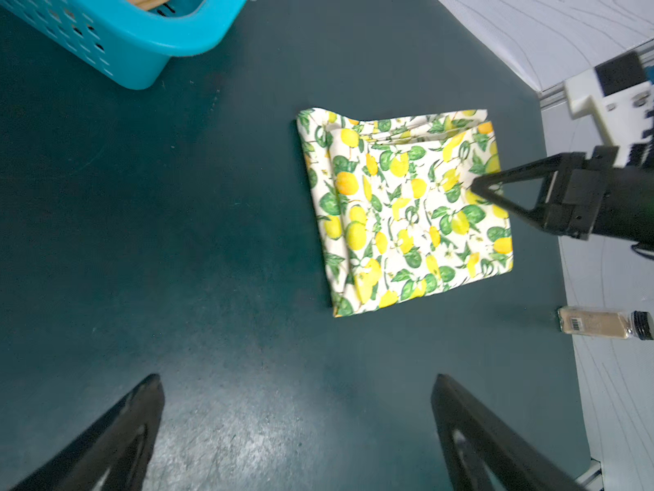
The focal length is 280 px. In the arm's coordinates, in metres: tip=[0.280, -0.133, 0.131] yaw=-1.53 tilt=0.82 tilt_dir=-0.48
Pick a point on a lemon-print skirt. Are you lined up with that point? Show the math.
Lemon-print skirt: pixel (405, 208)
Where the gripper would land if lowered straight down: (213, 346)
Error right in the image ≈ 0.186 m
Error up in the image ≈ 0.121 m
Image right, in the arm's axes = (cos(yaw), sin(yaw)) = (cos(-1.53), sin(-1.53)) = (0.041, -0.999)
Image up, in the arm's axes = (-sin(yaw), cos(yaw)) = (0.999, 0.041)
Move = error right * image right + error up * image up = 0.186 * (0.041, -0.999) + 0.121 * (0.999, 0.041) = (0.129, -0.181) m
Goal = tip + move = (0.280, -0.133) + (0.129, -0.181) = (0.409, -0.314) m
Distance to move = sqrt(0.129^2 + (-0.181)^2) = 0.222 m
Lined up (within 0.02 m)? 0.222 >= 0.02, so no
